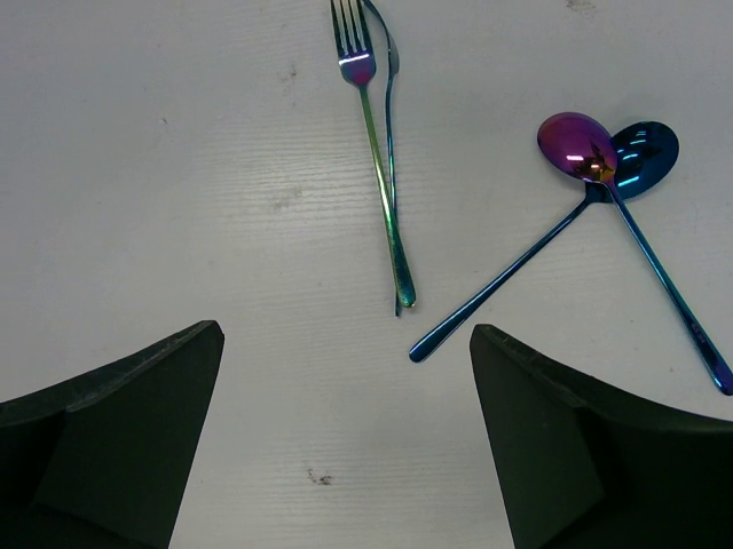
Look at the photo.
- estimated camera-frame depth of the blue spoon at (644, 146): 26.1 cm.
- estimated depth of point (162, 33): 31.1 cm.
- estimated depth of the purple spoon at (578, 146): 27.1 cm.
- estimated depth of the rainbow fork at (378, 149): 29.6 cm.
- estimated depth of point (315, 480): 29.7 cm.
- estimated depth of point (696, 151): 28.1 cm.
